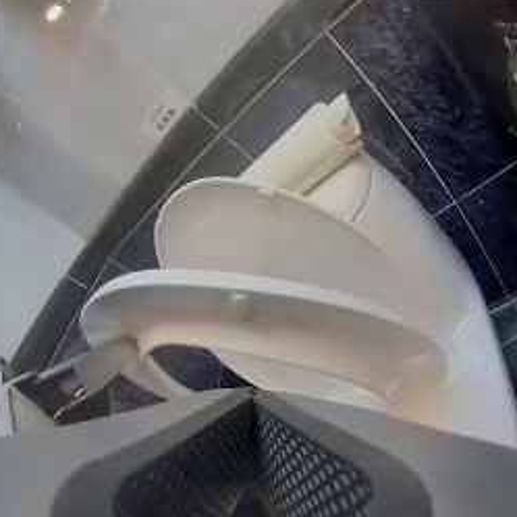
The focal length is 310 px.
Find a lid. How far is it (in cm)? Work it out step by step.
Pixel: (223, 223)
Opposite edges: (160, 214), (397, 266)
Size in pixels = sqrt((397 - 160)^2 + (266 - 214)^2) = 243 px
True size: about 31.4 cm
Distance from the camera = focal length * true size / size in pixels = 310 * 31.4 / 243 = 40.1 cm
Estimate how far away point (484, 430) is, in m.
0.315
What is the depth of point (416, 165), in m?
0.522
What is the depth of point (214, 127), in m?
0.519
